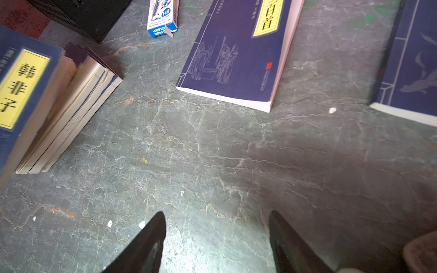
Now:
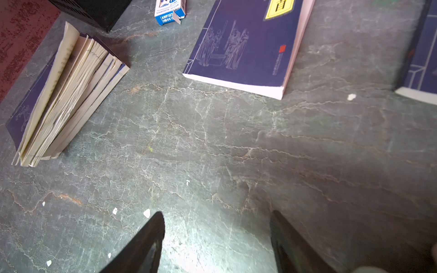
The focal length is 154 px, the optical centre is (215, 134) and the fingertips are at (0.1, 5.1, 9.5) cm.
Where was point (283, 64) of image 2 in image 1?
[270, 80]
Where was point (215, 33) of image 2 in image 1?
[206, 48]
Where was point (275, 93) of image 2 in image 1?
[263, 107]
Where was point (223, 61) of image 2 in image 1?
[214, 75]
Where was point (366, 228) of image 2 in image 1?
[347, 232]
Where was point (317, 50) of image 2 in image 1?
[301, 65]
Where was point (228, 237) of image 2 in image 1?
[222, 246]
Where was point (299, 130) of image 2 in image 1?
[286, 141]
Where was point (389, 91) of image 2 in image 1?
[365, 105]
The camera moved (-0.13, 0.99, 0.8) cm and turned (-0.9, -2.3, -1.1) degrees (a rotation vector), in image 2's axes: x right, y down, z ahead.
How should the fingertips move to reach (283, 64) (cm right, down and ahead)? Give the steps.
Same point in image 1: (270, 80)
Lens distortion: small
With the camera's turn undone = (270, 80) rotated by (0.9, 2.3, 1.1) degrees = (278, 78)
Parallax in y = 78 − 64 = 14 px
Pixels from centre = 78 − 134 = -56 px
Depth = (focal length × move down − pixels from centre × move ahead) / parallax = (154 × 0.99 − (-56) × 0.8) / 14 = (152.46 − (-44.8)) / 14 = 197.26 / 14 = 14.1 cm
Right of the camera ≈ 6.3 cm
Down from the camera ≈ -6.0 cm
From the fingertips = (right, down, depth) − fingertips = (6.3, -6.0, 14.1) − (0.1, 5.1, 9.5) = (6.2, -11.1, 4.6) cm
Between the fingers? no
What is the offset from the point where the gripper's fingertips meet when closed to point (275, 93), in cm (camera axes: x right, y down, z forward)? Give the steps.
Same point in image 1: (263, 107)
Lens distortion: small, but non-square pixels can throw off triangulation
Depth ≈ 15.9 cm
Right of the camera ≈ 6.2 cm
Down from the camera ≈ -4.0 cm
From the fingertips = (right, down, depth) − fingertips = (6.2, -4.0, 15.9) − (0.1, 5.1, 9.5) = (6.1, -9.1, 6.4) cm
Between the fingers? no
